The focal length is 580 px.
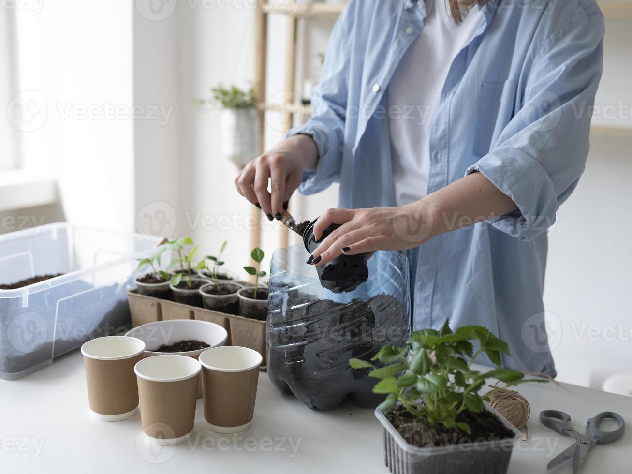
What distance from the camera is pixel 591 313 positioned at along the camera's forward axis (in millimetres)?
1937

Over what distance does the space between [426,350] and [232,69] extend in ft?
6.34

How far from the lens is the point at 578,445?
2.34ft

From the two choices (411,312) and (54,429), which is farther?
(411,312)

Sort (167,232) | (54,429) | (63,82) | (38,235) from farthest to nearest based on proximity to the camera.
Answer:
(167,232)
(63,82)
(38,235)
(54,429)

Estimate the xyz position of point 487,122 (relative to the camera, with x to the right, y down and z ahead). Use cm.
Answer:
(31, -20, 103)

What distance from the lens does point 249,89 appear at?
2202 millimetres

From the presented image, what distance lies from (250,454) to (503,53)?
75 cm

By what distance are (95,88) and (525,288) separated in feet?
5.52

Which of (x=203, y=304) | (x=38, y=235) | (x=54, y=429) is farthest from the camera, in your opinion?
(x=38, y=235)

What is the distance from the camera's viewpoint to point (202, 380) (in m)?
0.76

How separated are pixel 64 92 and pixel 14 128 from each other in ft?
0.74

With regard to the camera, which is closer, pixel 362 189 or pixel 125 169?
pixel 362 189

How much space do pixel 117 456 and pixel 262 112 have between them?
5.56 ft

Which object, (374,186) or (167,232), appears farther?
(167,232)

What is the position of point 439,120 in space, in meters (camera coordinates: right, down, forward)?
(0.22, -0.21, 1.03)

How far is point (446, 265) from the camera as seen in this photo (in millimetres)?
1076

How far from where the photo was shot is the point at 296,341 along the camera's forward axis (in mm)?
793

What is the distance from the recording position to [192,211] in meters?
2.52

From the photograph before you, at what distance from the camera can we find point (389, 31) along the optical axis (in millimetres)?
1098

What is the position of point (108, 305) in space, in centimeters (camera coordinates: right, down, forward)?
(-37, 12, 104)

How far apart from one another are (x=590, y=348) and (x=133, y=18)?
1.94 metres

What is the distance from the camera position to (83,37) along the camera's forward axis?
2045 millimetres
